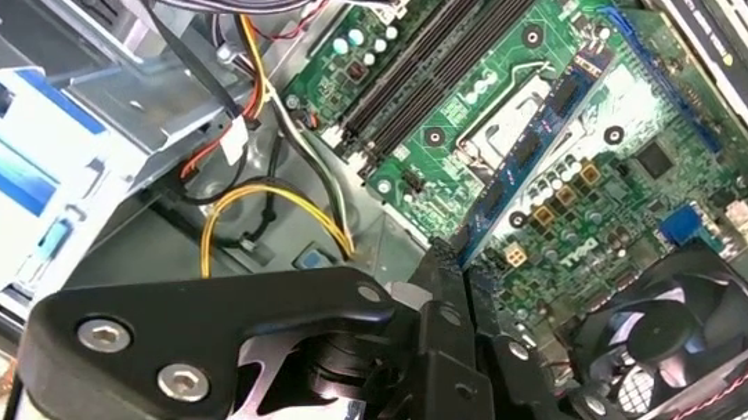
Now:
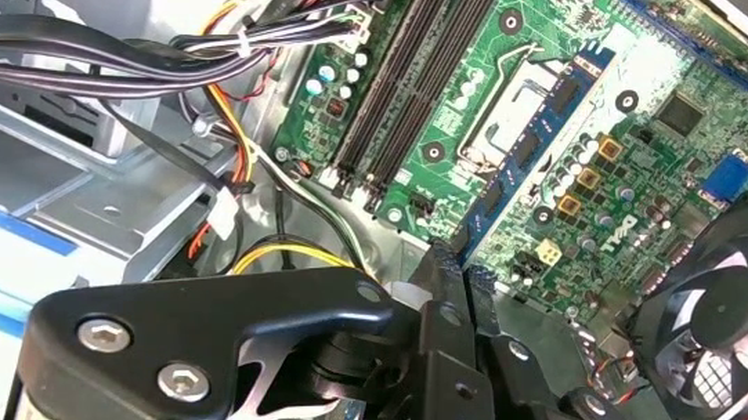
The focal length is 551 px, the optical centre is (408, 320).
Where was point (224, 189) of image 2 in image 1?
[240, 118]
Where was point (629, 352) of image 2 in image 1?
[566, 359]
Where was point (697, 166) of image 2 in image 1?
[658, 208]
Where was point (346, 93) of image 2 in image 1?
[369, 60]
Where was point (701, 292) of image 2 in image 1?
[641, 315]
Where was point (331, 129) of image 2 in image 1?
[345, 90]
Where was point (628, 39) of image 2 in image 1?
[627, 81]
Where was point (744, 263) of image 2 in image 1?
[681, 298]
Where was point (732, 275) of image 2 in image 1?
[669, 306]
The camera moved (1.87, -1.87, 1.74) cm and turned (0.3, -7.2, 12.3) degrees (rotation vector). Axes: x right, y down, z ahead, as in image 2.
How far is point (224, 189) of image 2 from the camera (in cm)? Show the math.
Same point in image 1: (240, 118)
Lens distortion: small
With the camera's turn undone = (240, 118) rotated by (-0.3, 7.2, -12.3) degrees = (276, 160)
Parallax in x = 276 - 224 = 52 px
Pixels from centre = 276 - 408 = -132 px
Depth = (focal length * move right - pixels from centre * move ahead) / parallax = (551 * 1.87 - (-132) * 1.74) / 52 = (1030.37 - (-229.68)) / 52 = 1260.05 / 52 = 24.2 cm
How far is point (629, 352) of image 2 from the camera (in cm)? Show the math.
Same point in image 1: (566, 359)
Lens distortion: small
With the camera's turn undone = (566, 359) rotated by (-0.3, 7.2, -12.3) degrees = (649, 320)
Parallax in y = 320 - 352 = -32 px
Pixels from centre = 320 - 320 = 0 px
Depth = (focal length * move down - pixels from centre * move ahead) / parallax = (551 * (-1.87) - 0 * 1.74) / (-32) = (-1030.37 - 0) / (-32) = -1030.37 / (-32) = 32.2 cm
